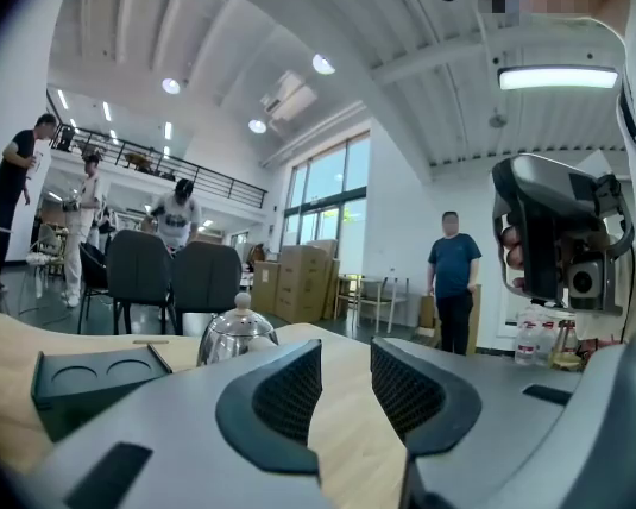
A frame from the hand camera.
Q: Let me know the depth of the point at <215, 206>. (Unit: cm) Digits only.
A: 574.5
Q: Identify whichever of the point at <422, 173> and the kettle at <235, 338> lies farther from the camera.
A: point at <422, 173>
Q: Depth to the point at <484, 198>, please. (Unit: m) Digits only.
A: 1.970
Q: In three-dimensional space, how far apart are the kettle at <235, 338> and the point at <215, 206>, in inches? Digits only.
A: 264.3
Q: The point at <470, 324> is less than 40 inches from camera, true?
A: No.
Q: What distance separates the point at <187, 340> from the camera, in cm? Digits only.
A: 56.7
